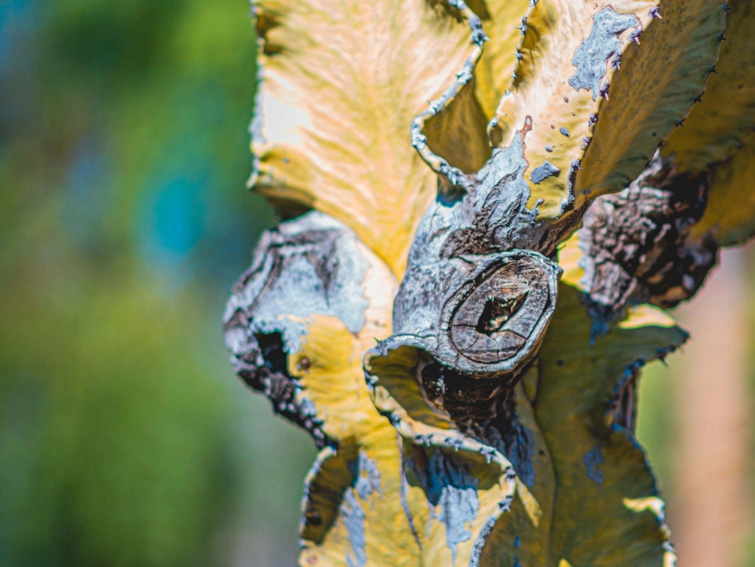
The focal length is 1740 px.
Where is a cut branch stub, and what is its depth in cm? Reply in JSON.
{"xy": [476, 296], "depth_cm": 42.3}
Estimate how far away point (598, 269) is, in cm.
47.2
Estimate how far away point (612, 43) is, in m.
0.409
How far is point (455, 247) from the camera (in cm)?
42.9
